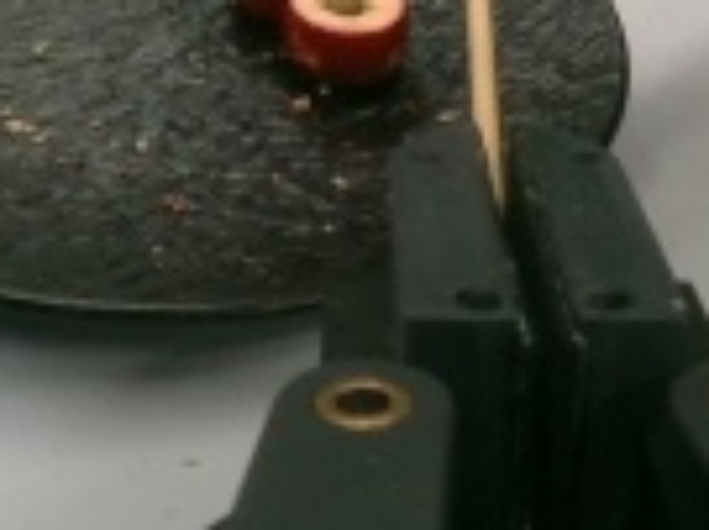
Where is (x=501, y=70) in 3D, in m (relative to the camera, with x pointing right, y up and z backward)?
(0.035, 0.047, -0.271)

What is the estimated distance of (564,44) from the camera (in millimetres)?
271

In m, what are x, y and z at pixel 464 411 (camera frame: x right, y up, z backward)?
(0.008, -0.010, -0.079)

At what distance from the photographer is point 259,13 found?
0.920 feet

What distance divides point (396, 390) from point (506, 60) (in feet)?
0.696

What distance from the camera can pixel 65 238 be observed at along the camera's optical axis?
0.701 ft

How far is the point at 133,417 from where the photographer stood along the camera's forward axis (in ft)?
0.673

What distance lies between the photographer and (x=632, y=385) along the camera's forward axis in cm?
7.6

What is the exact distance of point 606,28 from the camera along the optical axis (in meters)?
0.272

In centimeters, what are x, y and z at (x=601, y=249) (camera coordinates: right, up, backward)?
(1.8, 0.1, -8.5)

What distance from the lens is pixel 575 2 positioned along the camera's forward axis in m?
0.281

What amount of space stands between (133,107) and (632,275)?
191mm

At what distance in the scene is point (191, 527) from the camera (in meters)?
0.191

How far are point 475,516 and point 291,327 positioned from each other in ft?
0.474

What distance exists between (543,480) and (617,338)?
0.54 inches

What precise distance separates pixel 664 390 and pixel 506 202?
0.107 feet

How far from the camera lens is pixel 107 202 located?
0.228 metres

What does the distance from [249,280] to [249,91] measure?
0.073 metres
